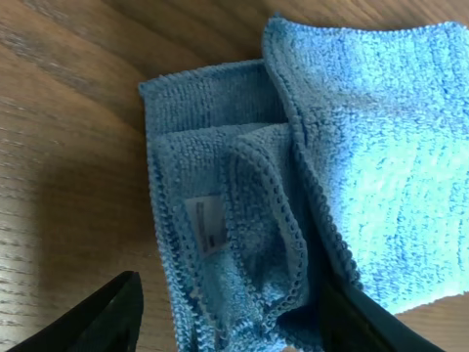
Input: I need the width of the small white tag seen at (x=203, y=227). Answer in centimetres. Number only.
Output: 1.0
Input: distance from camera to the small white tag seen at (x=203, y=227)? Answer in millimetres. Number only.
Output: 98
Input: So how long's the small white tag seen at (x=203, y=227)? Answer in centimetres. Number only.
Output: 1.8
